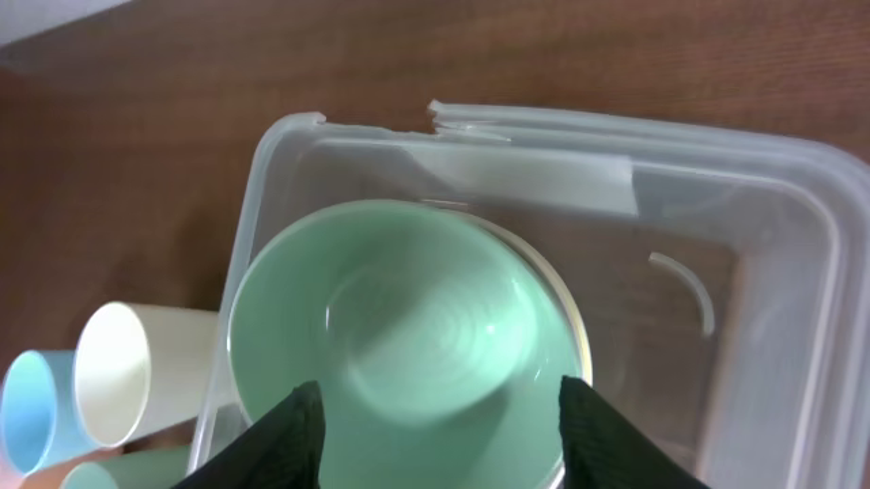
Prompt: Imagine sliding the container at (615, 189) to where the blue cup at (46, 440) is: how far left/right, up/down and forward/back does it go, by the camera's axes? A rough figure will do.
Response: left by 32 cm, down by 15 cm and forward by 15 cm

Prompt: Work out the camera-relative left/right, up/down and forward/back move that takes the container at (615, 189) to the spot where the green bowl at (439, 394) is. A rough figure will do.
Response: left by 6 cm, down by 8 cm and forward by 2 cm

